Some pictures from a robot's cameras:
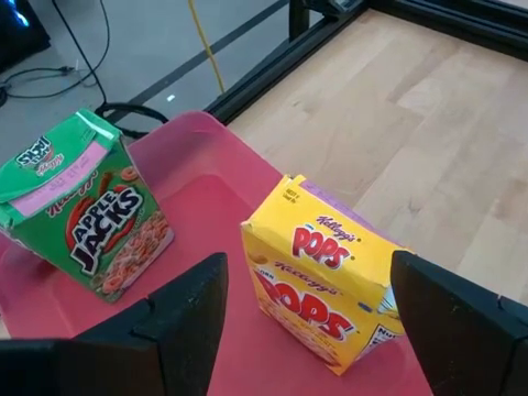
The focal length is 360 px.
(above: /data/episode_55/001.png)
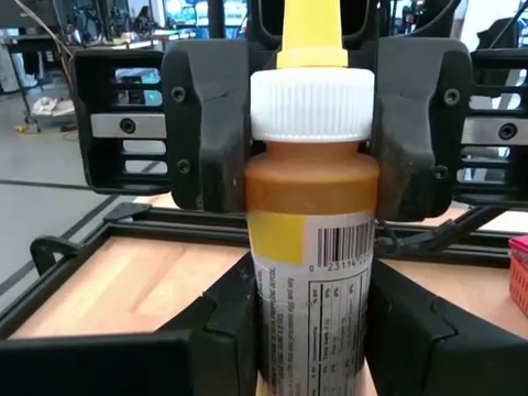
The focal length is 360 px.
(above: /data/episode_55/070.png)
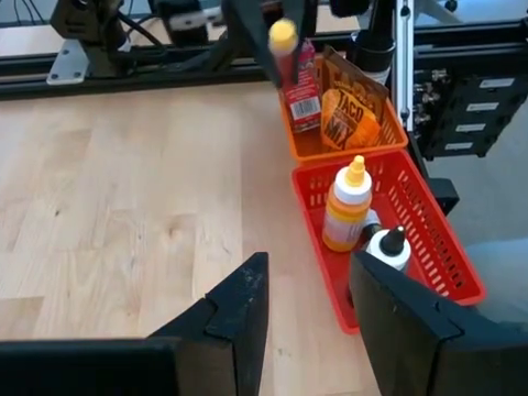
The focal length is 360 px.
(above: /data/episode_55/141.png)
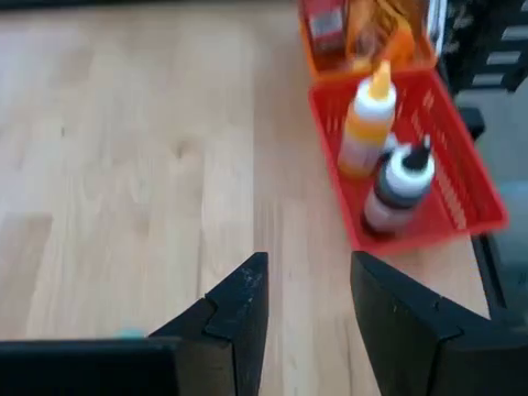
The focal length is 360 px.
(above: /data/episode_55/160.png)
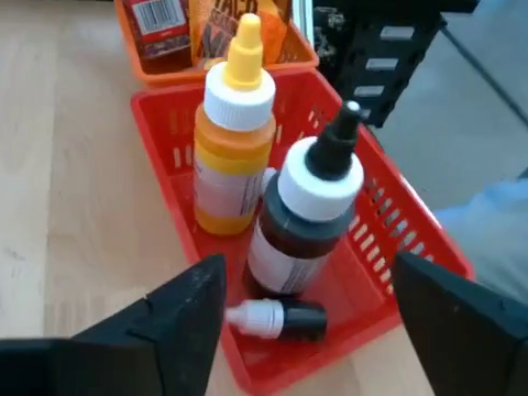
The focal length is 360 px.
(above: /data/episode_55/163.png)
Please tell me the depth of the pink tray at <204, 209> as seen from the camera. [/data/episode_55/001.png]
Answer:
31.3 cm
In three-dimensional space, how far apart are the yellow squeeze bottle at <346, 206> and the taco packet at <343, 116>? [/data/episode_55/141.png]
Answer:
11.7 cm
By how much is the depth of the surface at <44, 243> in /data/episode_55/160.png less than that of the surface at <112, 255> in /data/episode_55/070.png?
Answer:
22.4 cm
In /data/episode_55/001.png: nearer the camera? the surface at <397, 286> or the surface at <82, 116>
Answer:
the surface at <397, 286>
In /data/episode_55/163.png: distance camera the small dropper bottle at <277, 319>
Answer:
15.9 cm
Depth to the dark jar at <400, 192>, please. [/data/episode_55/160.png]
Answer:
22.9 cm
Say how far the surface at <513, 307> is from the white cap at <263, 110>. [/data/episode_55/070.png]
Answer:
49.7 cm
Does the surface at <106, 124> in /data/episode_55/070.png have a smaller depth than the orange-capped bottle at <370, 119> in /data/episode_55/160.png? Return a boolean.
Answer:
true
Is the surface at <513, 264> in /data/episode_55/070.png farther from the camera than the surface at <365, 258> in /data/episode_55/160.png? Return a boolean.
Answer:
true
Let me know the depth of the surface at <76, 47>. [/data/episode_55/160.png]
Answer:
42.9 cm
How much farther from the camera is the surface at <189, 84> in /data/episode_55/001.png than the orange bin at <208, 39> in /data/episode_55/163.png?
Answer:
154.4 cm
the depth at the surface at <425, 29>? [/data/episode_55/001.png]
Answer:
45.2 cm
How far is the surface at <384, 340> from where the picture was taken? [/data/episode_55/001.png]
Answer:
16.1 cm
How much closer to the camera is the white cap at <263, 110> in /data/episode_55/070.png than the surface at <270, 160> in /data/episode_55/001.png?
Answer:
26.9 cm
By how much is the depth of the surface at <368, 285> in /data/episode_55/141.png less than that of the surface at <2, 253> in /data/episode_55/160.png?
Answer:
23.3 cm
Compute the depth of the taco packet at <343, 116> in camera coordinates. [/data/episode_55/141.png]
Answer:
34.9 cm
